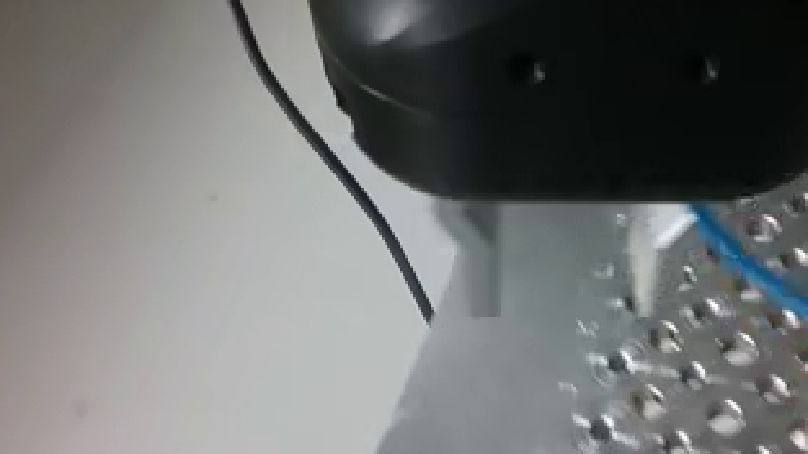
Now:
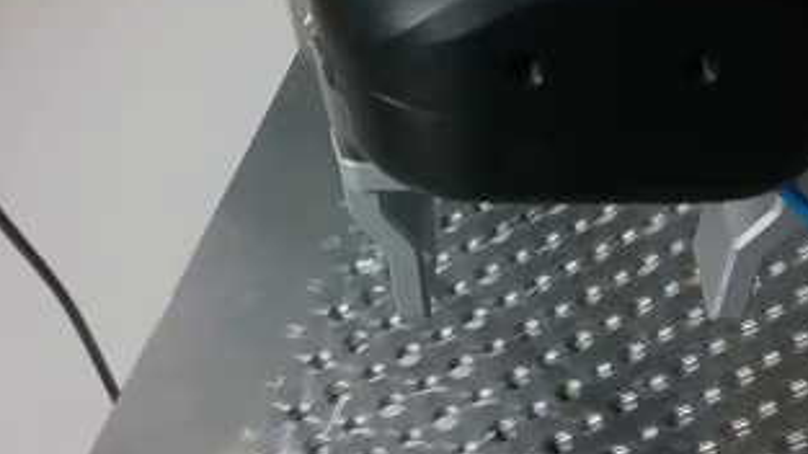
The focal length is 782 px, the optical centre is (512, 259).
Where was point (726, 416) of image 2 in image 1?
out of view
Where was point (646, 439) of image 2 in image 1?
out of view
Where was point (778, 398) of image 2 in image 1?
out of view
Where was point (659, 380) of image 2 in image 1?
out of view
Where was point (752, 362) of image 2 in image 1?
out of view
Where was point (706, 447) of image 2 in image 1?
out of view
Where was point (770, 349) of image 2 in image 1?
out of view
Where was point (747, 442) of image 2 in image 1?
out of view
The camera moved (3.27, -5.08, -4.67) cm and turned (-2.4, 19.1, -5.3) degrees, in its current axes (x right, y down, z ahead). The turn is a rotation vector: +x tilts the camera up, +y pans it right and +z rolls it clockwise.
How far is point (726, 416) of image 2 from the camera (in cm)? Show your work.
Match in image 1: out of view, so can't triangulate
Estimated depth ~ 28.2 cm
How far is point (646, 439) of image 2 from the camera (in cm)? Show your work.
Match in image 1: out of view, so can't triangulate
Estimated depth ~ 27.7 cm
